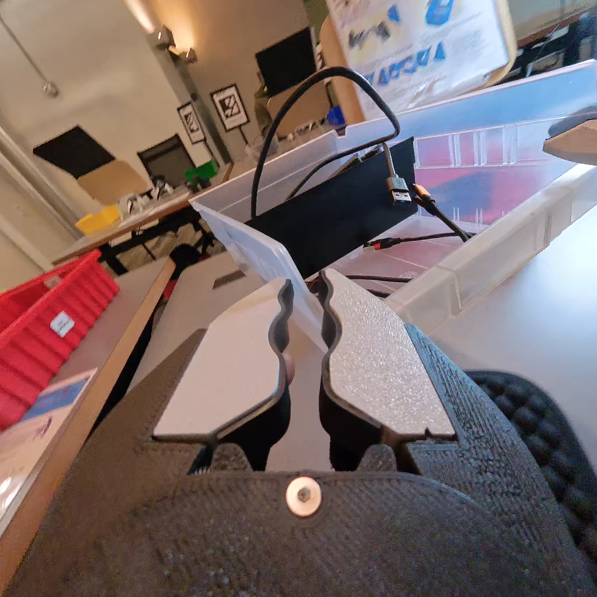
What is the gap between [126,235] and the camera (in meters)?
3.327

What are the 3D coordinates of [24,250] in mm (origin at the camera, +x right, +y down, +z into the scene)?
(-3747, -666, 4119)

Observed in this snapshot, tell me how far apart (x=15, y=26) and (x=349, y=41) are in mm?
5121

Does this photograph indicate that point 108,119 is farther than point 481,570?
Yes

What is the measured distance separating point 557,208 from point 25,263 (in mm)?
5855

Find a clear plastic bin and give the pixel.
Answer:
[492,261]

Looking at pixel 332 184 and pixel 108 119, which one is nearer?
pixel 332 184

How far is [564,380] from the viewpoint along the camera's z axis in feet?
0.813

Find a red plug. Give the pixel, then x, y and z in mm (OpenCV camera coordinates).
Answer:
(379,246), at (81, -52, 286)

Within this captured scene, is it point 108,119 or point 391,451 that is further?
point 108,119

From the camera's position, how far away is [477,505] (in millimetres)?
52

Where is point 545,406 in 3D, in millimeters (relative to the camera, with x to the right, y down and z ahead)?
(192, 83, 222)

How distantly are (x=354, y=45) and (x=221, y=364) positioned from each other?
714 millimetres

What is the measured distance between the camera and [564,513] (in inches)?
6.92

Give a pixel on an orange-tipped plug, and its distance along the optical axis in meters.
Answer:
[423, 198], 0.234 meters

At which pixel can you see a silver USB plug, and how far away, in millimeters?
(396,189), 230 millimeters

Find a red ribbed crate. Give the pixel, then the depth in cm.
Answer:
(24,344), 47.7 cm

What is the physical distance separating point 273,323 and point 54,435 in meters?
0.438

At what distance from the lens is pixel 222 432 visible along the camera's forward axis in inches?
2.54

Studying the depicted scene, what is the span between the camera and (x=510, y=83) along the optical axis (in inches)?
7.46

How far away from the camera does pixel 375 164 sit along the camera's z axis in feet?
0.771

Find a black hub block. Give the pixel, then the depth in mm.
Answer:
(334, 219), 238 mm

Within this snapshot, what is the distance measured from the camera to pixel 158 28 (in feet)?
14.257
